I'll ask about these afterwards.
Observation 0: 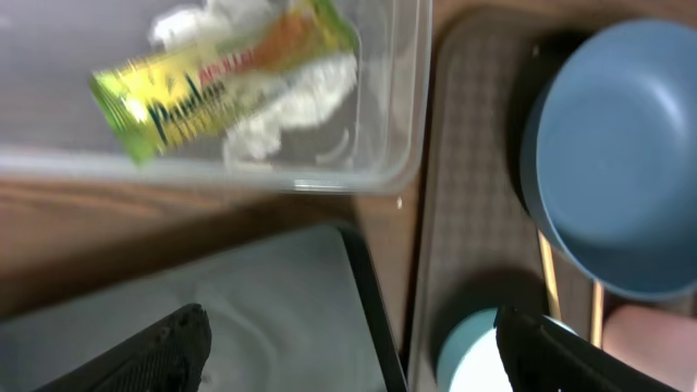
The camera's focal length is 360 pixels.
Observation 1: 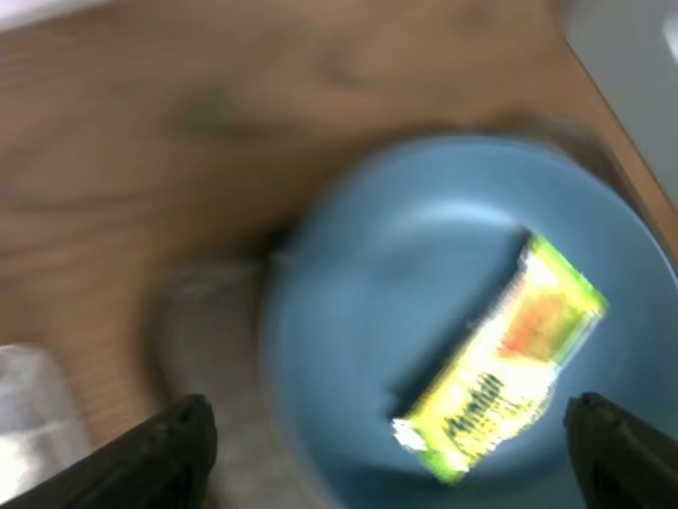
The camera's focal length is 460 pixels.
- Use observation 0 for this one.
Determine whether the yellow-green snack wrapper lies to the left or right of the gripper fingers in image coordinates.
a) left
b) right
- a)
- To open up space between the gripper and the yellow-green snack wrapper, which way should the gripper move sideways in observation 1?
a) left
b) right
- a)
